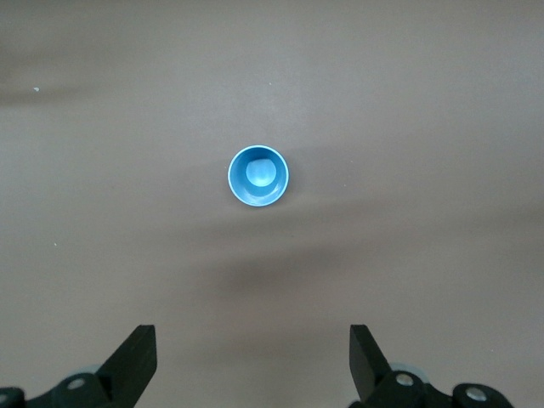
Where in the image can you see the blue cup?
(258, 177)
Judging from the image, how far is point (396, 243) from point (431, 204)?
Point (431, 204) lies at a distance from point (396, 243) of about 8.6 cm.
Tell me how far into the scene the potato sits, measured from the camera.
I can't tell, because I don't see any potato.
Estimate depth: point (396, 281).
Relative to the camera, point (396, 281) sits at a depth of 56.5 cm.
